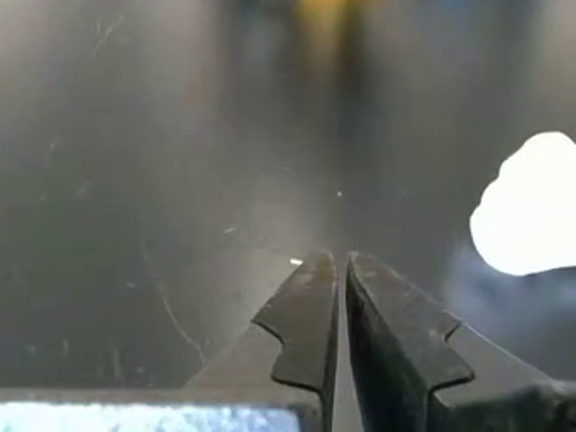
**Question:** So which is further, point (33,140) or point (210,30)?
**Answer:** point (210,30)

**Question:** Which is nearest the camera out of point (470,379) and point (54,76)?
**Answer:** point (470,379)

**Question:** Can you see whether point (482,23) or point (281,178) is farther from the camera?
**Answer:** point (482,23)

**Question:** Let me check the distance from point (54,76) to point (270,30). Report lengths in inches.
**Answer:** 5.0 in

**Question:** What distance separates point (270,30) from the camera? Report lengths in inches.
**Answer:** 13.0 in

**Question:** Estimate, in the real 3D scene, the distance from point (281,178) to point (482,23). Report lengths in inches.
**Answer:** 7.1 in

**Question:** Point (33,140) from point (470,379), distance? Report lengths in inches.
**Answer:** 10.4 in

